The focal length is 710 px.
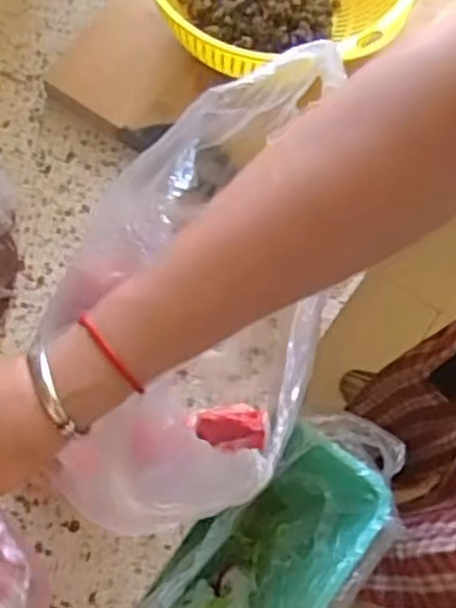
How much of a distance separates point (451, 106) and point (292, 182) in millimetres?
65

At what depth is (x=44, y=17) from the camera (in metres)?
0.640

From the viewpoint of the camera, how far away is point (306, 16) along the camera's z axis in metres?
0.599

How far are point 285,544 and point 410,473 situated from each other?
367 millimetres

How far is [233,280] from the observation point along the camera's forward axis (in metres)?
0.288

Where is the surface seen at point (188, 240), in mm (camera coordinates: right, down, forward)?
(-16, -25, 282)

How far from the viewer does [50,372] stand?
0.285 meters

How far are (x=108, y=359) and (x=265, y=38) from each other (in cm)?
39.3

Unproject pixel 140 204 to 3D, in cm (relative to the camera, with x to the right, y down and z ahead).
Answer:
(-5.6, -6.2, 44.7)

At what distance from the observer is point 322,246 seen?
294 millimetres

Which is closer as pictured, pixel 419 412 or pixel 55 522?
pixel 55 522

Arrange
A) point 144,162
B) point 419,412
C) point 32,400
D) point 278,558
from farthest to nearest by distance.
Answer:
point 419,412 → point 278,558 → point 144,162 → point 32,400

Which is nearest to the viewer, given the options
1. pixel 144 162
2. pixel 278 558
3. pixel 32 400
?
pixel 32 400

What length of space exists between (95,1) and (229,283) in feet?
1.529

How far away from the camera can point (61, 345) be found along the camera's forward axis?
0.289 m

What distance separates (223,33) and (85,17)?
0.141m

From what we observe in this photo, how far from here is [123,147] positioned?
600 millimetres

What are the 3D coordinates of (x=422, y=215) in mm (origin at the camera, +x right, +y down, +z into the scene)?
(80, -37, 306)

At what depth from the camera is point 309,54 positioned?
446 millimetres

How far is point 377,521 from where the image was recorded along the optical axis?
574mm

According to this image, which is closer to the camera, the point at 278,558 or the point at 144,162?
the point at 144,162

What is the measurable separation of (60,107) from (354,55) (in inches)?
10.10

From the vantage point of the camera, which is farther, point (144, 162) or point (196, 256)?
point (144, 162)
